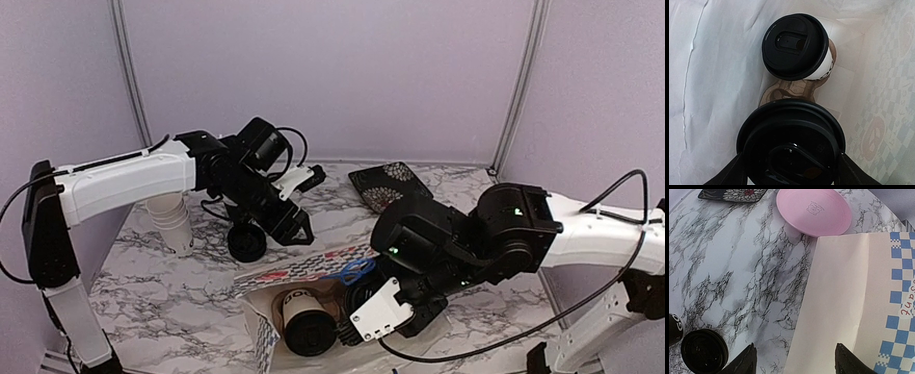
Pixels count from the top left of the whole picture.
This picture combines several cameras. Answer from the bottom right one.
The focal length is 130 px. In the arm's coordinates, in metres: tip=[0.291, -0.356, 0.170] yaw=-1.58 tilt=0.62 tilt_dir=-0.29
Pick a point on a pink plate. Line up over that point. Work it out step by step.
Pink plate: pixel (813, 210)
Spot straight below the gripper: (780, 323)
Offset right in the picture ≈ 0.081 m
Offset up in the picture ≈ 0.271 m
Picture right, in the arm's axes = (cos(yaw), sin(yaw)) = (cos(-1.58), sin(-1.58)) = (-0.009, -1.000)
Picture up, in the arm's axes = (-sin(yaw), cos(yaw)) = (1.000, -0.009)
Move = offset right × picture right + offset up × picture up = 0.081 × (-0.009, -1.000) + 0.271 × (1.000, -0.009) = (0.270, -0.083) m
New position = tip + move = (0.291, -0.356) + (0.270, -0.083) = (0.561, -0.439) m
Length of the move = √(0.270² + (-0.083)²) = 0.282 m
Lined up to begin with (within 0.02 m)? 0.282 ≥ 0.02, so no
